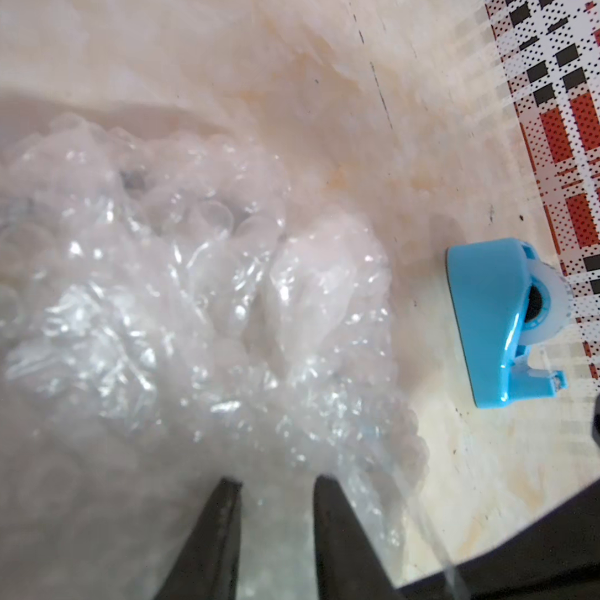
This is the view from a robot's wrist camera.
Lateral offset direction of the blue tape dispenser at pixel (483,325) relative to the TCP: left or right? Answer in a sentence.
Relative to my fingers, the blue tape dispenser at pixel (483,325) is on my right.

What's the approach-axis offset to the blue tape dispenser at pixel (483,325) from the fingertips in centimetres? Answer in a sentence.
For the fingertips to be even with the blue tape dispenser at pixel (483,325), the arm must advance 13.5 cm.

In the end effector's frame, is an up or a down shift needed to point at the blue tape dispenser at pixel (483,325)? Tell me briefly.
The gripper should go down.

